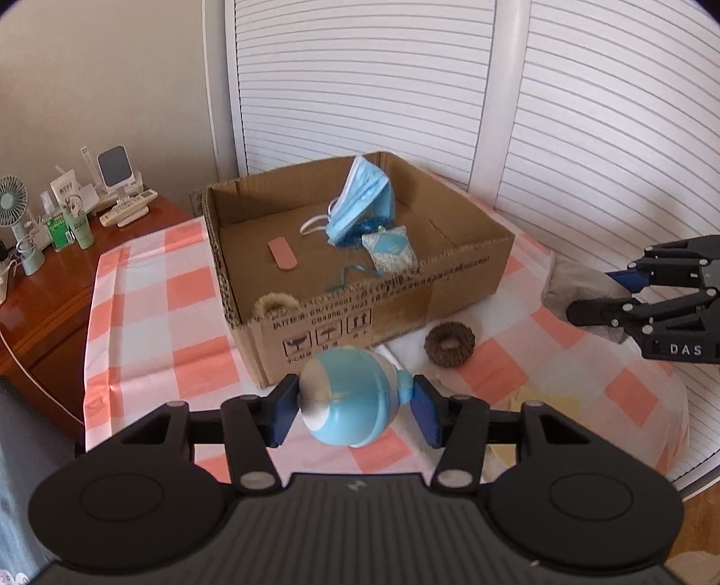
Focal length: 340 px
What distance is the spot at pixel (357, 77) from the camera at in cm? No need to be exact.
56 cm
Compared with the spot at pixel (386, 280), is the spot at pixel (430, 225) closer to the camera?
No
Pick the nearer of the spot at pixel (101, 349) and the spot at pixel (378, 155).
The spot at pixel (101, 349)
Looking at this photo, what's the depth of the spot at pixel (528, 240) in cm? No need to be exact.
42 cm
